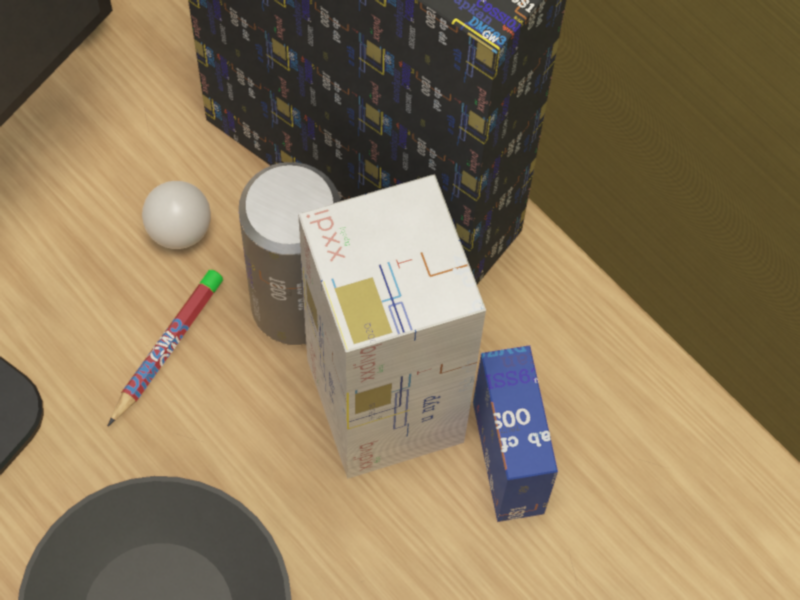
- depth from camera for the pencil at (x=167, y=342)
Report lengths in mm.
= 1065
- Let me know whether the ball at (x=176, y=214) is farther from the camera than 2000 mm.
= no
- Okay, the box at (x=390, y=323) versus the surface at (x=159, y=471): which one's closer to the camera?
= box at (x=390, y=323)
